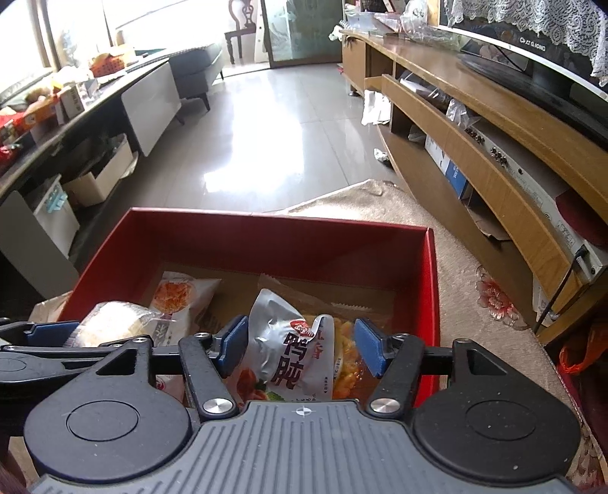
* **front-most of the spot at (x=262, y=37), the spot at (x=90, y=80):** The spot at (x=90, y=80)
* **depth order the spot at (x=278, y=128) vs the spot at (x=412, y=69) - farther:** The spot at (x=278, y=128)
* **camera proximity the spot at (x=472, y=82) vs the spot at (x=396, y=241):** The spot at (x=396, y=241)
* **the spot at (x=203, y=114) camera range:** 135.0 centimeters
